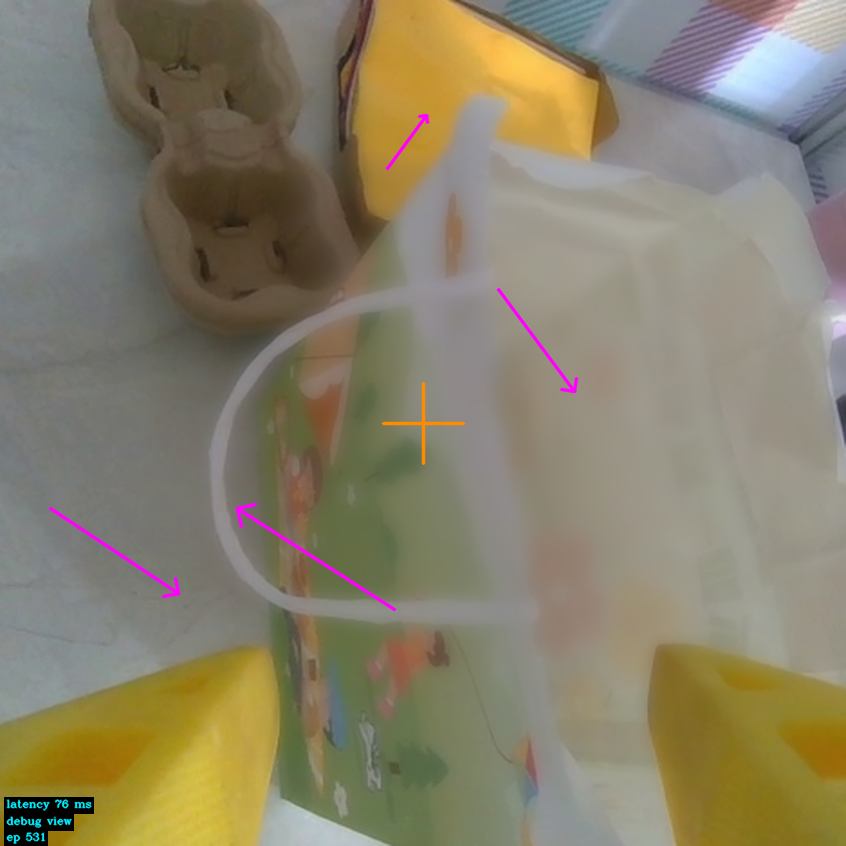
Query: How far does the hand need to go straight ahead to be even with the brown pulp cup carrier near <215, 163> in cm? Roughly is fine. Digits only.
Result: 33
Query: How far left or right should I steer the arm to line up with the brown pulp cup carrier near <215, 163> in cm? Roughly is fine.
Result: 13 to the left
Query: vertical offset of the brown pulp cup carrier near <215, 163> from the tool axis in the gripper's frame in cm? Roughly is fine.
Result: 3 up
